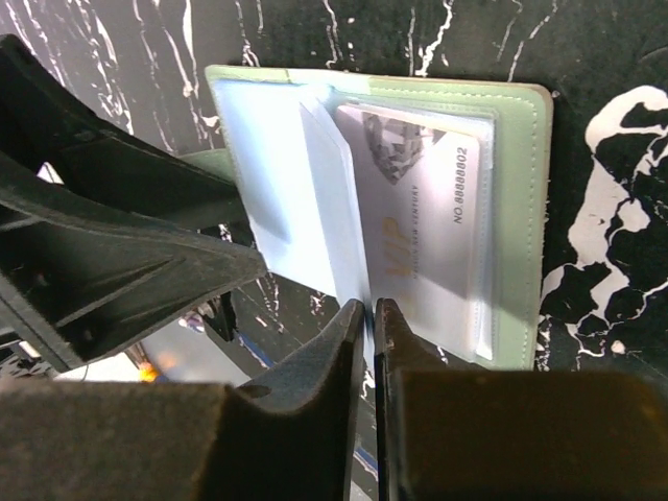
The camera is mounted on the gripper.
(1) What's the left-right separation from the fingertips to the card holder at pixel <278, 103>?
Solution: left 1.4 inches
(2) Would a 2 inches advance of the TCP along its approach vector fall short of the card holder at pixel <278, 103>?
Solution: yes
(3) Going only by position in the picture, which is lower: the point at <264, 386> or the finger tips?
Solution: the point at <264, 386>
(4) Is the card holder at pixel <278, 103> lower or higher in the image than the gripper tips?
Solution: higher
